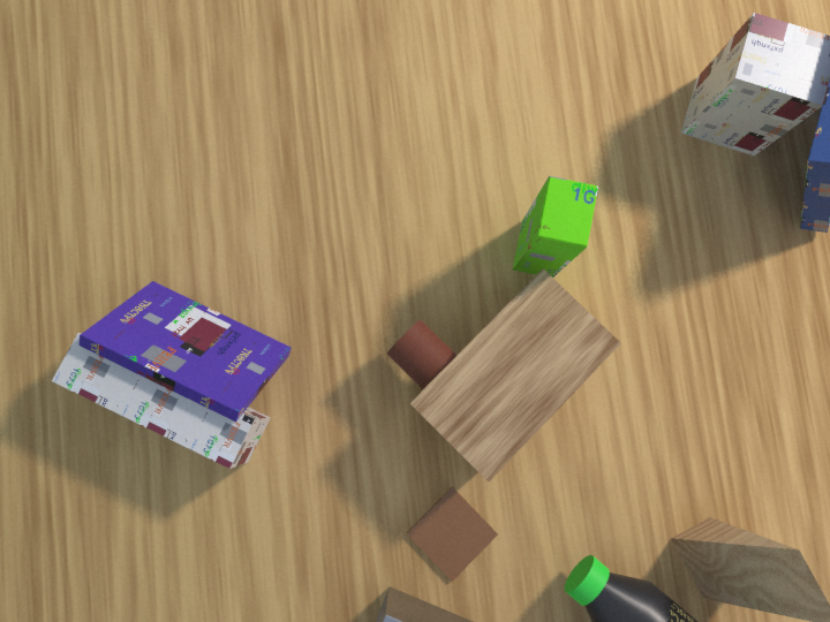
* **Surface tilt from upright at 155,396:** 90°
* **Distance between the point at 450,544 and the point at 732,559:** 182 millimetres
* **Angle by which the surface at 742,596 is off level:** 74°
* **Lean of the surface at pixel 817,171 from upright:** 0°
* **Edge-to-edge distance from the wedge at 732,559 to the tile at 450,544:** 123 millimetres
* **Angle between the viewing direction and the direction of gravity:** 8°
